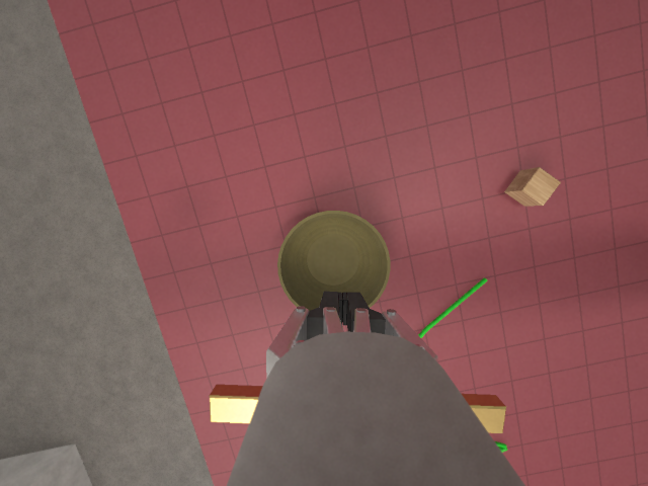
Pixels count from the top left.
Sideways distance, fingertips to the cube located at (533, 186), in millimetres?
Around 193 millimetres to the right.
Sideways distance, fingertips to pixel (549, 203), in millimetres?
Around 233 millimetres to the right.
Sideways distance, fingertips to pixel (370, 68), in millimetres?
Around 34 millimetres to the right.
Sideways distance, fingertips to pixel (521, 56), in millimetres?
Around 188 millimetres to the right.
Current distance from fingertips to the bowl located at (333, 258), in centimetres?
Around 12.7 centimetres to the bowl located at (333, 258).
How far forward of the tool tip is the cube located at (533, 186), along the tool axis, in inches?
Estimated 4.1 inches.
